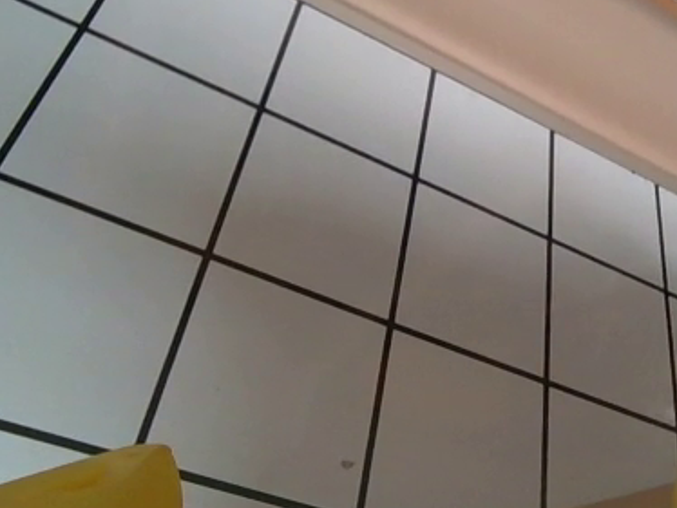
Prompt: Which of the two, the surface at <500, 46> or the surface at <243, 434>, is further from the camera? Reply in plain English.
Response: The surface at <500, 46> is further.

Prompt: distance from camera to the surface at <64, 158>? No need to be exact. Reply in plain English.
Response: About 346 millimeters.

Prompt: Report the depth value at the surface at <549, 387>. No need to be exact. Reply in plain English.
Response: 399 millimeters, roughly.

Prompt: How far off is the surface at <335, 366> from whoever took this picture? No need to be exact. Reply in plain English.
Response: Somewhere near 352 millimeters.

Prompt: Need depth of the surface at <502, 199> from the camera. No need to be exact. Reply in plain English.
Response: Roughly 452 millimeters.

